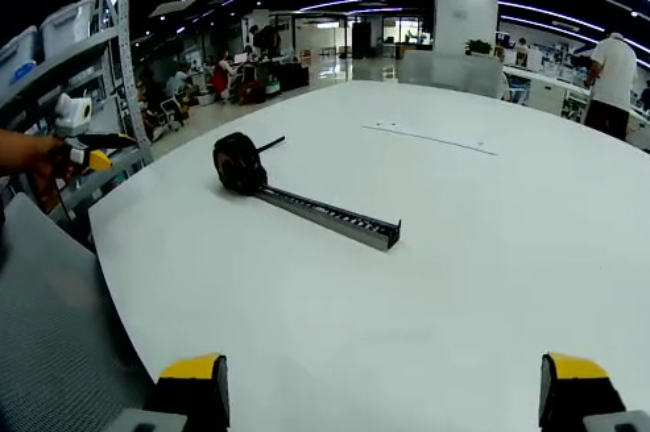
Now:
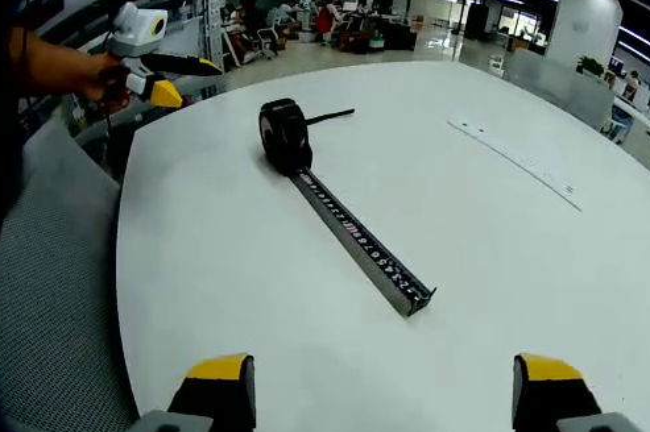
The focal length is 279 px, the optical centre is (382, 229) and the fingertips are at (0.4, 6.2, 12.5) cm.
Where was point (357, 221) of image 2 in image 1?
[322, 203]
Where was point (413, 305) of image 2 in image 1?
[390, 238]
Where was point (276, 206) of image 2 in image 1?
[249, 219]
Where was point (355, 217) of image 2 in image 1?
[319, 202]
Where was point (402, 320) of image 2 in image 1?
[382, 253]
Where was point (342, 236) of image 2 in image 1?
[315, 217]
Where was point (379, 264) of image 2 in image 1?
[351, 223]
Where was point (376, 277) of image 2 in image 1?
[352, 233]
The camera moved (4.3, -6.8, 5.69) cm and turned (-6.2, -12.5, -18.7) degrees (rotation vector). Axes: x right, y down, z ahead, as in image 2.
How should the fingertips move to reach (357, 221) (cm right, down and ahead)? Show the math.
Match in image 1: (322, 203)
Lens distortion: small
With the camera's turn undone = (322, 203) rotated by (6.2, 12.5, 18.7) degrees = (399, 165)
Parallax in y = 165 - 221 = -56 px
Pixels from centre = 165 - 229 = -64 px
Depth = (focal length · move down - pixels from centre · move ahead) / parallax = (279 · (-6.8) - (-64) · 5.69) / (-56) = (-1897.2 - (-364.16)) / (-56) = -1533.04 / (-56) = 27.4 cm
Right of the camera = (x - centre x) · depth / focal length = (357 - 382) · 27.4 / 279 = -2.5 cm
Down from the camera = (y - centre y) · depth / focal length = (221 - 229) · 27.4 / 279 = -0.8 cm
Offset = (right, down, depth) - fingertips = (-2.5, -0.8, 27.4) - (0.4, 6.2, 12.5) = (-2.9, -7.0, 14.9) cm
Would the fingertips close on that exact spot? no
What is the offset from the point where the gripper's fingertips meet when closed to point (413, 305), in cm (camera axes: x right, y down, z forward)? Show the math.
Match in image 1: (390, 238)
Lens distortion: small
With the camera's turn undone = (390, 238) rotated by (6.2, 12.5, 18.7) degrees = (453, 220)
Parallax in y = 220 - 305 = -85 px
Pixels from centre = 220 - 229 = -9 px
Depth = (focal length · move down - pixels from centre · move ahead) / parallax = (279 · (-6.8) - (-9) · 5.69) / (-85) = (-1897.2 - (-51.21)) / (-85) = -1845.99 / (-85) = 21.7 cm
Right of the camera ≈ 2.5 cm
Down from the camera ≈ 6.1 cm
Offset = (right, down, depth) - fingertips = (2.5, 6.1, 21.7) - (0.4, 6.2, 12.5) = (2.1, -0.1, 9.2) cm
Would the fingertips close on that exact spot? no
